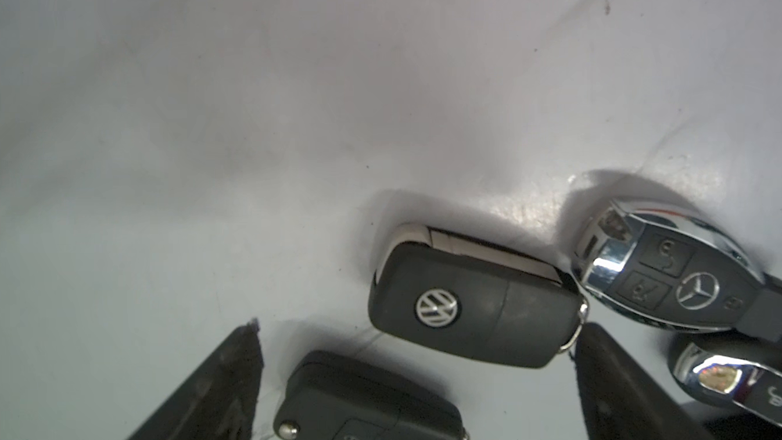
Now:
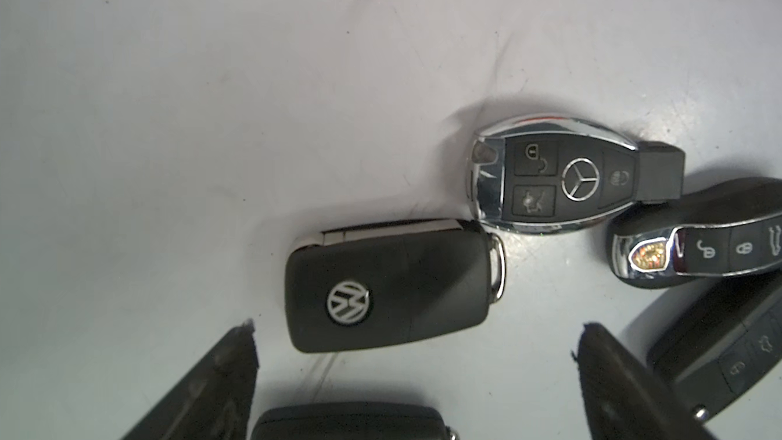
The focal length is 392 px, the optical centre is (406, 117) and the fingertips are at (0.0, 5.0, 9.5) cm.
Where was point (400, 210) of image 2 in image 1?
[504, 235]
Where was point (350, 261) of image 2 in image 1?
[453, 274]
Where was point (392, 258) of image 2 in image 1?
[491, 287]
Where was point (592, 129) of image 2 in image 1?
[727, 245]
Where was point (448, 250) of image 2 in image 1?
[541, 298]
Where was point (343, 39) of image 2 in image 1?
[528, 55]
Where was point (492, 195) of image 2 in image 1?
[607, 269]
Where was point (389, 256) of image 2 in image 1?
[489, 284]
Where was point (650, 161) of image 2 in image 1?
[767, 299]
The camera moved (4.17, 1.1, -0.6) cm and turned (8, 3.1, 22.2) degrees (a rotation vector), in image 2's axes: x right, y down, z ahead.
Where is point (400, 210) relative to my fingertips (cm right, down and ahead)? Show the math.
Same point in image 1: (504, 235)
Lens distortion: small
Without the rotation = (504, 235) rotated by (-8, -3.1, -22.2) degrees = (535, 250)
Disparity in x = 535 - 400 = 135 px
Pixels from centre = 535 - 406 = 129 px
Depth = (focal length * move right - pixels from centre * move ahead) / disparity = (392 * 4.17 - 129 * (-0.6)) / 135 = (1634.64 - (-77.4)) / 135 = 1712.04 / 135 = 12.7 cm
Right of the camera: about -0.2 cm
Down from the camera: about 2.8 cm
From the fingertips = (right, down, depth) - fingertips = (-0.2, 2.8, 12.7) - (0.0, 5.0, 9.5) = (-0.2, -2.2, 3.2) cm
Would closing now pinch that exact spot? no
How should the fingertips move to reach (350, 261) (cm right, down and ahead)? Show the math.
Same point in image 1: (453, 274)
Lens distortion: small
Without the rotation = (453, 274) rotated by (-8, -3.1, -22.2) degrees = (504, 311)
Disparity in x = 504 - 350 = 154 px
Pixels from centre = 504 - 406 = 98 px
Depth = (focal length * move right - pixels from centre * move ahead) / disparity = (392 * 4.17 - 98 * (-0.6)) / 154 = (1634.64 - (-58.8)) / 154 = 1693.44 / 154 = 11.0 cm
Right of the camera: about -1.6 cm
Down from the camera: about 3.8 cm
From the fingertips = (right, down, depth) - fingertips = (-1.6, 3.8, 11.0) - (0.0, 5.0, 9.5) = (-1.6, -1.2, 1.5) cm
Would closing now pinch that exact spot? no
